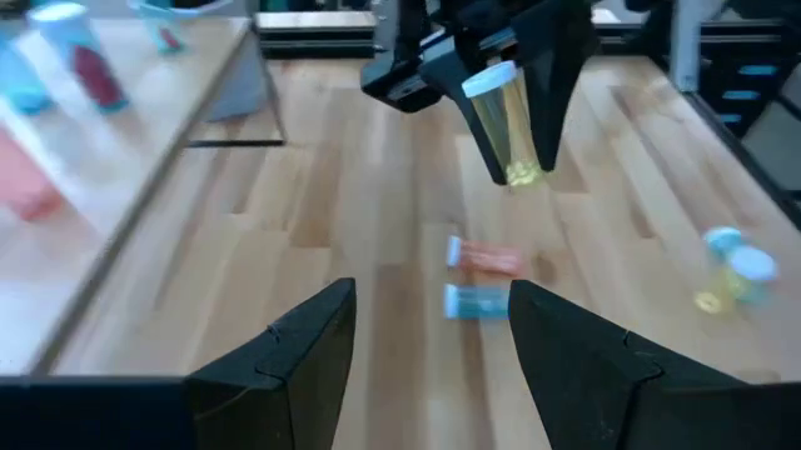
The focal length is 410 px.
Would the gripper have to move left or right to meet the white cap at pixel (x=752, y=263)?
right

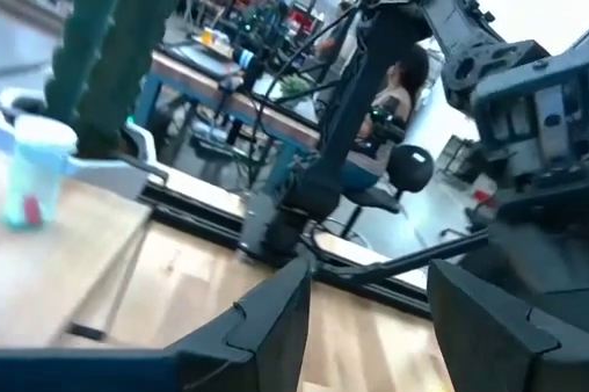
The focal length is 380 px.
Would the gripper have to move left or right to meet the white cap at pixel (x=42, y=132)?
left

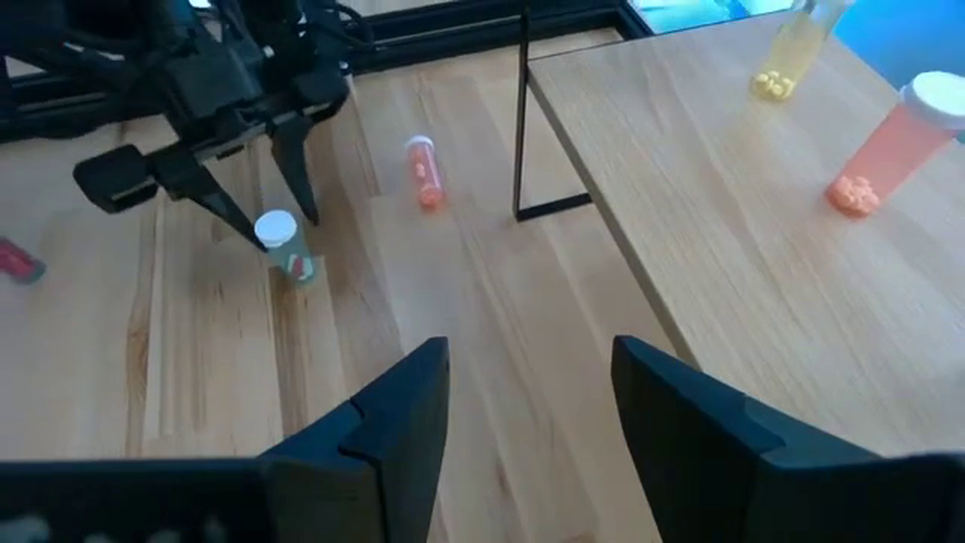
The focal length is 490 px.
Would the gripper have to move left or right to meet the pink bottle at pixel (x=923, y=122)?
right

